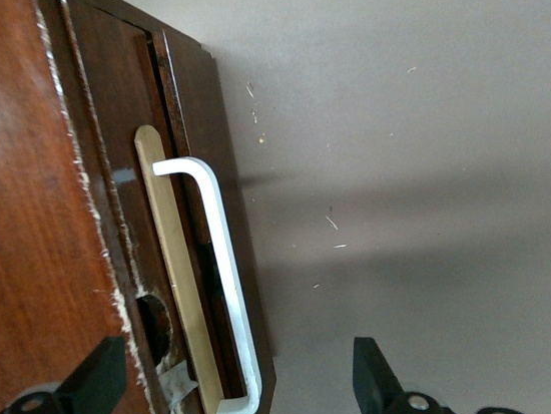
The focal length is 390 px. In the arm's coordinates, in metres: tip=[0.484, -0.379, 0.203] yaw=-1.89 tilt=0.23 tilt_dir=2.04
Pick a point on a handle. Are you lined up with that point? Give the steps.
Handle: at (235, 410)
Where the gripper would land: (289, 210)
Gap right in the picture ≈ -0.016 m
Gap up in the picture ≈ -0.081 m
Picture right, in the arm's axes = (cos(yaw), sin(yaw)) = (cos(-1.89), sin(-1.89)) = (-0.314, -0.949)
Picture up, in the arm's axes = (-sin(yaw), cos(yaw)) = (0.949, -0.314)
Move = gap right × picture right + gap up × picture up = -0.016 × (-0.314, -0.949) + (-0.081) × (0.949, -0.314) = (-0.072, 0.041) m
New position = tip + move = (0.484, -0.379) + (-0.072, 0.041) = (0.412, -0.338) m
Length of the move = √((-0.072)² + 0.041²) = 0.083 m
Lined up (within 0.02 m)? 0.083 ≥ 0.02, so no
